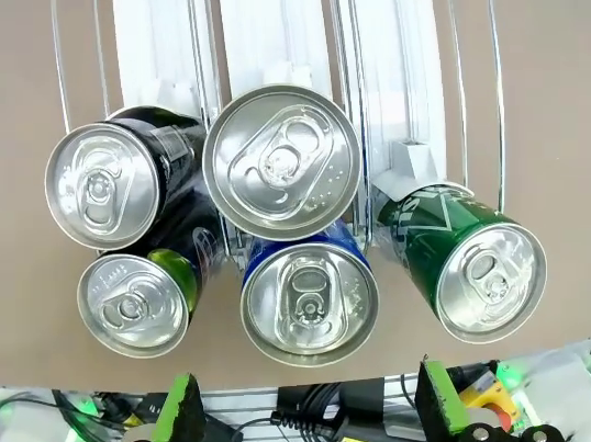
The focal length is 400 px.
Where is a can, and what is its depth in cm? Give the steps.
Location: (282, 165)
Edge pixels: (202, 162), (360, 162)
Size in pixels = 360 - 202 = 158 px
Physical size: about 5.1 cm
Distance from the camera = focal length * physical size / size in pixels = 400 * 5.1 / 158 = 12.9 cm
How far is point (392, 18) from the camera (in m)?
0.217
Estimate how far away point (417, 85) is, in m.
0.233
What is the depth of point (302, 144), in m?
0.122
